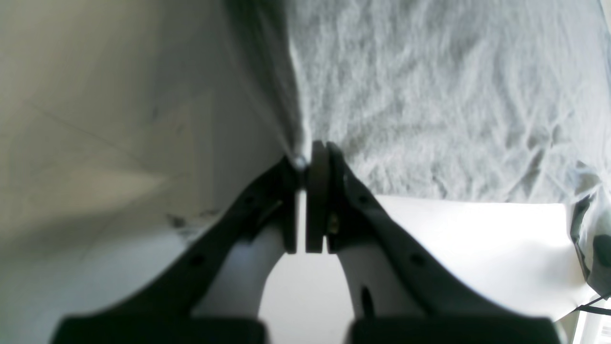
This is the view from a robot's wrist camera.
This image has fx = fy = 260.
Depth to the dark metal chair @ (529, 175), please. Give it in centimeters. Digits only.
no dark metal chair visible
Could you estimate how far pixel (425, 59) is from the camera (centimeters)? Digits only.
11.7
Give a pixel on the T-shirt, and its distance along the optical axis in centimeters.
(453, 96), 12.7cm
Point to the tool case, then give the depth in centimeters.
not in the image
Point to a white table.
(468, 240)
